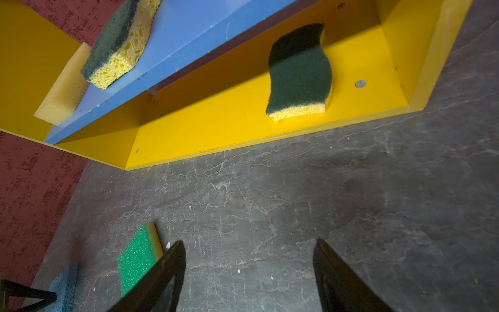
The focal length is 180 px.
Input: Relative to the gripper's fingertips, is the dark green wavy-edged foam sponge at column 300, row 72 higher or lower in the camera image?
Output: In the camera image, the dark green wavy-edged foam sponge at column 300, row 72 appears higher than the gripper's fingertips.
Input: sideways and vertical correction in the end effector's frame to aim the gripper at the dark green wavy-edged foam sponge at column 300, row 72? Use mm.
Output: To line the gripper up with the dark green wavy-edged foam sponge at column 300, row 72 in its own frame, it should move 59 millimeters to the right and 76 millimeters up.
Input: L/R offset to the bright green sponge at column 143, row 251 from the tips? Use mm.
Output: My estimate is 148 millimeters to the left.
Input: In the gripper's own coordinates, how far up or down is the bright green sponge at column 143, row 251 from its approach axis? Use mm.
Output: In the gripper frame, the vertical correction needed to align with the bright green sponge at column 143, row 251 is 140 millimeters down.
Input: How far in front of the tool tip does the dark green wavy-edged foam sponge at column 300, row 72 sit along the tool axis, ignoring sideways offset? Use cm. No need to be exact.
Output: The dark green wavy-edged foam sponge at column 300, row 72: 15 centimeters.
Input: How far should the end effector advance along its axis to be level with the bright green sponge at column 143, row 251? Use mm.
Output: The bright green sponge at column 143, row 251 is 100 millimeters ahead.
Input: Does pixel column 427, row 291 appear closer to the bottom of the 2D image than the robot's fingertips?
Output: Yes.
